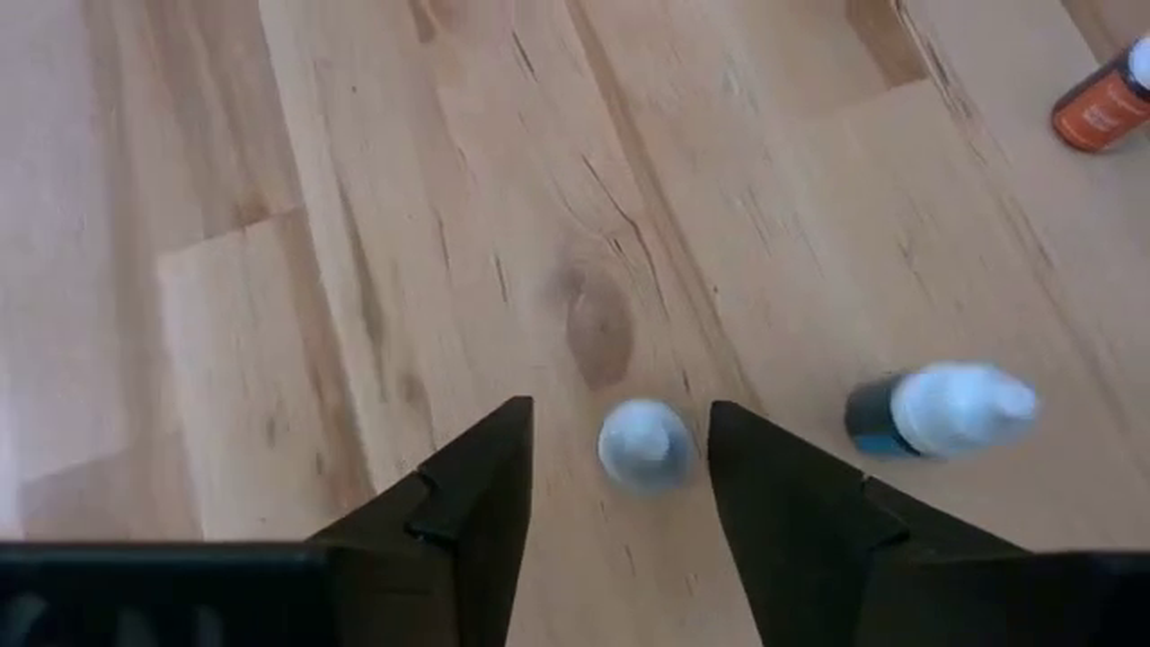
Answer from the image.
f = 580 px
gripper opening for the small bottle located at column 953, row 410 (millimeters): 17
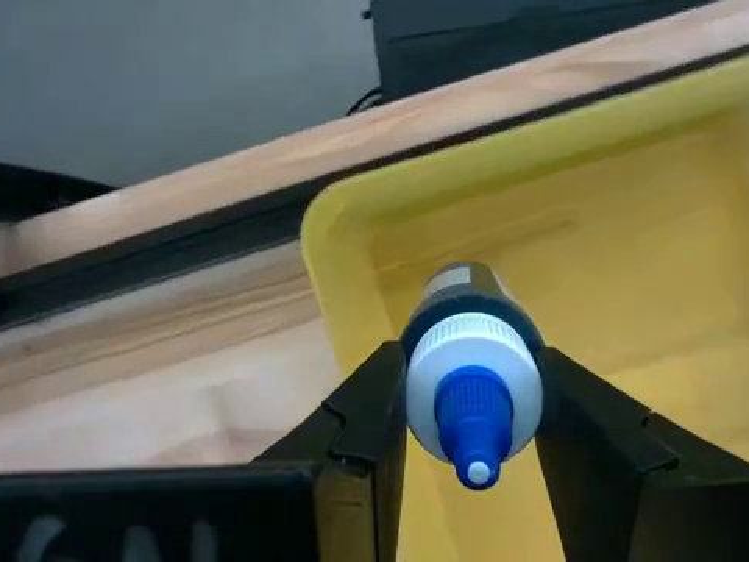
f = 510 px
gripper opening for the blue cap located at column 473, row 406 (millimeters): 12
